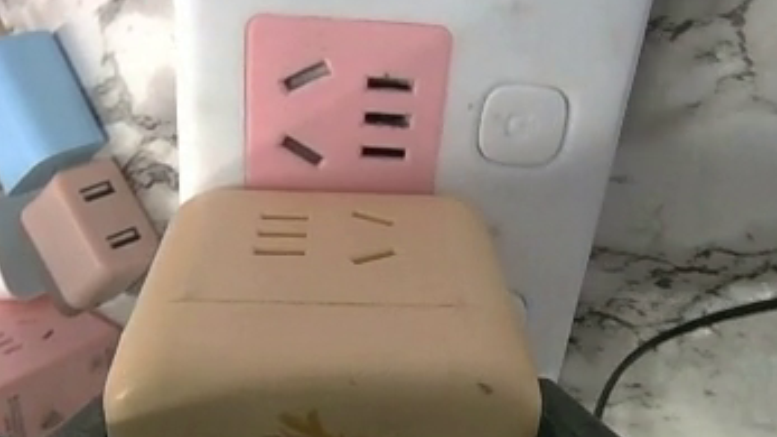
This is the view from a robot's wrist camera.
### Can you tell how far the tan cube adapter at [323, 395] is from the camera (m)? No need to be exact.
I'd say 0.11 m.

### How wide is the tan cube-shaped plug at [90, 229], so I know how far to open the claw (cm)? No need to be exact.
Approximately 4 cm.

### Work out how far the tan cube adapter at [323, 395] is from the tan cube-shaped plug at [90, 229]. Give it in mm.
Straight line: 203 mm.

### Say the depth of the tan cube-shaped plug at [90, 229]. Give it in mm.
That's 287 mm.

